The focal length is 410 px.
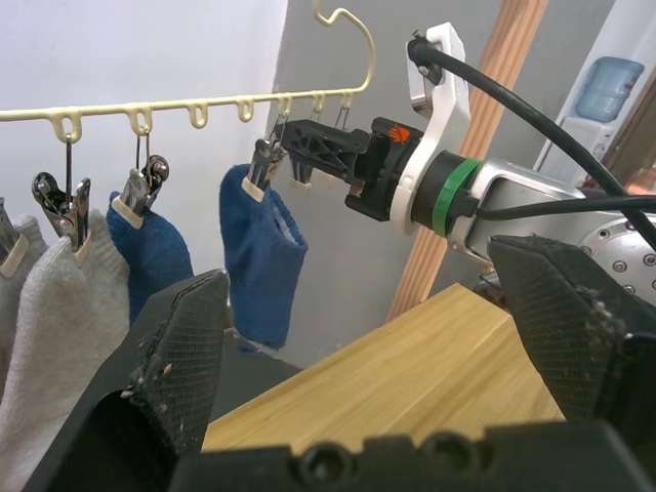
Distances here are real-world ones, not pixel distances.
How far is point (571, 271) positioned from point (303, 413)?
0.355 m

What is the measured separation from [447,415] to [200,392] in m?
0.412

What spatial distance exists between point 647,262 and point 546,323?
139mm

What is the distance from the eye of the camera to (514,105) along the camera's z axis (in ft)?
0.611

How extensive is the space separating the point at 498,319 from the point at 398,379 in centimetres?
26.1

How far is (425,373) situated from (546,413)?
0.154m

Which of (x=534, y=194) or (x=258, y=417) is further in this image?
(x=258, y=417)

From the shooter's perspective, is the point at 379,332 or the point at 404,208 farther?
the point at 379,332

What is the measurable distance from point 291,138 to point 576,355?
0.732 feet

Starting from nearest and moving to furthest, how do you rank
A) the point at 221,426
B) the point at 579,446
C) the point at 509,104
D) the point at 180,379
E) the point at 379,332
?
the point at 579,446 → the point at 180,379 → the point at 509,104 → the point at 221,426 → the point at 379,332

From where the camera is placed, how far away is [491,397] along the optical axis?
0.470 metres

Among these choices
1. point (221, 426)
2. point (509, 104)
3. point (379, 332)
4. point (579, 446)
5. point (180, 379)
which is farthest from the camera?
point (379, 332)

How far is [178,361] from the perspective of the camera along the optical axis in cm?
7.2

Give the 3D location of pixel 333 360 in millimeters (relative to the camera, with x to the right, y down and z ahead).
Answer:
(7, 135, 459)

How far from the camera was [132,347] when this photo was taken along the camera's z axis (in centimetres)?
6.8

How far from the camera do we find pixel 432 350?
20.48 inches

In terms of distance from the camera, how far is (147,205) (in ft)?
1.078

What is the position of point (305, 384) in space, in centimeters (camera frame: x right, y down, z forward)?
(-2.2, 14.8, 41.6)

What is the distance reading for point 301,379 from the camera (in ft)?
1.375

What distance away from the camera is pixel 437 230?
222 mm

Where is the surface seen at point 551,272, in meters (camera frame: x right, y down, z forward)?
(0.044, 0.006, 0.078)

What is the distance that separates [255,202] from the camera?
0.301m

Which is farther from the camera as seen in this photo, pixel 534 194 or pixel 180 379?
pixel 534 194
